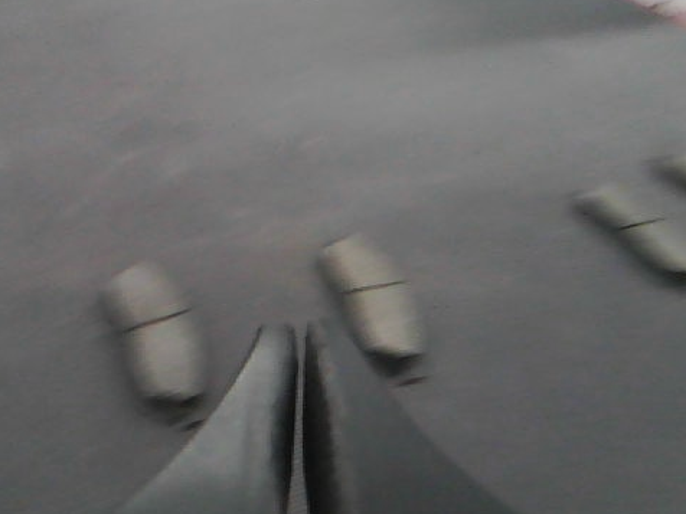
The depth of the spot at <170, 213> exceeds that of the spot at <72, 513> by 6 inches.
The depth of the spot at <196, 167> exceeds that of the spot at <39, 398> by 6 inches.
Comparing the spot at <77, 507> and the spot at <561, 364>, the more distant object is the spot at <561, 364>.
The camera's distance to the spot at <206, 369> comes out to 15 inches.
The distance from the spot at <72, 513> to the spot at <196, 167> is 11 inches.
